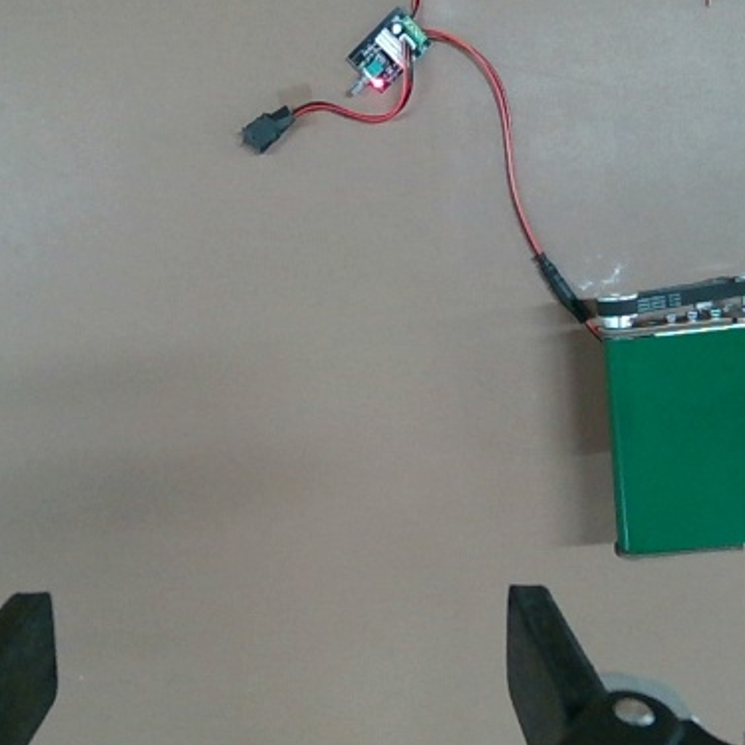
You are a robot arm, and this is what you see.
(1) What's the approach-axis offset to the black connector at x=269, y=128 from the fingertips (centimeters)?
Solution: ~39.8 centimeters.
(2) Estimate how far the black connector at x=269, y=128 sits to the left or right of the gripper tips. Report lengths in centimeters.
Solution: 3.7 centimeters left.
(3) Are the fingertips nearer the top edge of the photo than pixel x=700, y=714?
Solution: Yes.
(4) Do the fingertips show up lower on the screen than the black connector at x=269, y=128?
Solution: Yes.
